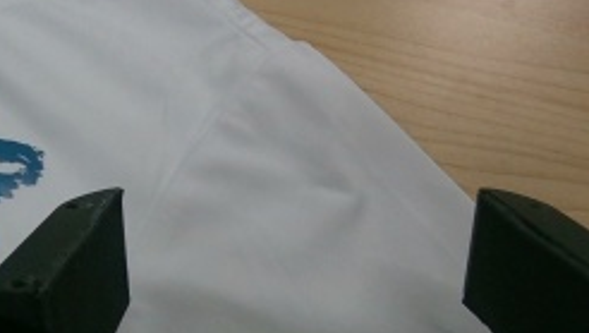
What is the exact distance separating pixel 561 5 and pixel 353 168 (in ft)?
0.320

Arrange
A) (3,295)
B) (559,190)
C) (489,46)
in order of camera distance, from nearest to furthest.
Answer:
(3,295), (559,190), (489,46)

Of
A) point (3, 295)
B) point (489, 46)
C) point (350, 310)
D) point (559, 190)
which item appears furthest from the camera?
point (489, 46)

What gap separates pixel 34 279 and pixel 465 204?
104 mm

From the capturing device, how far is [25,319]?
6.0cm

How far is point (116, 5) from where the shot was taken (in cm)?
16.8

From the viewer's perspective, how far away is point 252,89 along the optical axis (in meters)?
0.151

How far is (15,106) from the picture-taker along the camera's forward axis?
143 mm

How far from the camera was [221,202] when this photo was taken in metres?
0.130

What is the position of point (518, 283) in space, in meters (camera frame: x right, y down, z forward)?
(0.034, 0.018, 0.081)

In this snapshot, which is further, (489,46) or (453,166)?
(489,46)

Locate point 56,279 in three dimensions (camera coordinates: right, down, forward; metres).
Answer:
(-0.030, 0.014, 0.063)

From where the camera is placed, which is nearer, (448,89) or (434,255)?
(434,255)

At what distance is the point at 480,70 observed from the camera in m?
0.160

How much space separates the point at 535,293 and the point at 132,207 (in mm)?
91

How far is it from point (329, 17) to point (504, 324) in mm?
114

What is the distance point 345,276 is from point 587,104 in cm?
9.0

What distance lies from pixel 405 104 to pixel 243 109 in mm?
46

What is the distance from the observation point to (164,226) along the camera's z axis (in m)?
0.125

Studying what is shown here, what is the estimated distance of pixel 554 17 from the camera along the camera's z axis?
0.572 feet

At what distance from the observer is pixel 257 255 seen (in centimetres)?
12.3

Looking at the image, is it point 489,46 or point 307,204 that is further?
point 489,46

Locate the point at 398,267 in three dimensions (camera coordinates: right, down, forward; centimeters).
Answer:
(2.4, 2.4, 12.3)
